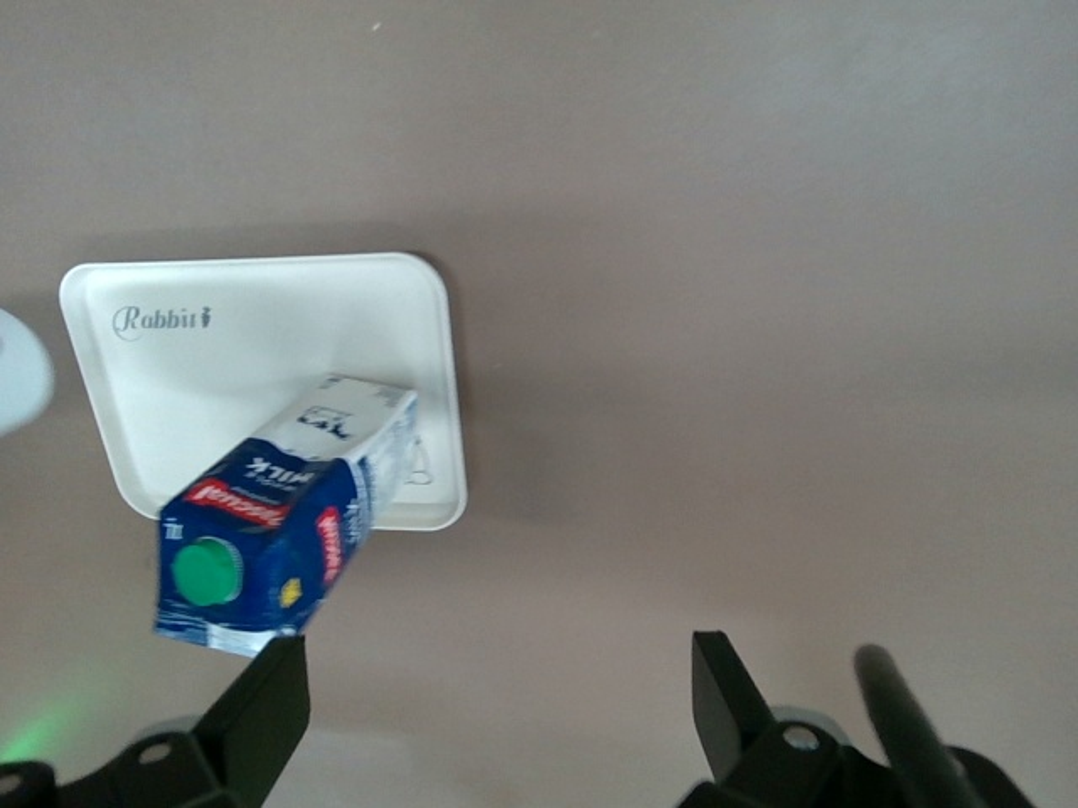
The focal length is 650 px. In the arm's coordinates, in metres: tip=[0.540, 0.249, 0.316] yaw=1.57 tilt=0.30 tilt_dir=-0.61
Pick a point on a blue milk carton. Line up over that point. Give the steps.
Blue milk carton: pixel (256, 539)
Spot straight below the gripper: (601, 333)
Offset right in the image ≈ -0.153 m
Offset up in the image ≈ -0.060 m
Image right, in the arm's axes = (cos(yaw), sin(yaw)) = (cos(1.57), sin(1.57)) = (0.001, 1.000)
Image up, in the arm's axes = (-sin(yaw), cos(yaw)) = (-1.000, 0.001)
Move = offset right * image right + offset up * image up = -0.153 * (0.001, 1.000) + (-0.060) * (-1.000, 0.001) = (0.060, -0.153) m
New position = tip + move = (0.540, 0.249) + (0.060, -0.153) = (0.600, 0.096) m
Length of the move = sqrt(0.060^2 + (-0.153)^2) = 0.164 m
Lined up before the move (within 0.02 m)? 0.164 >= 0.02, so no
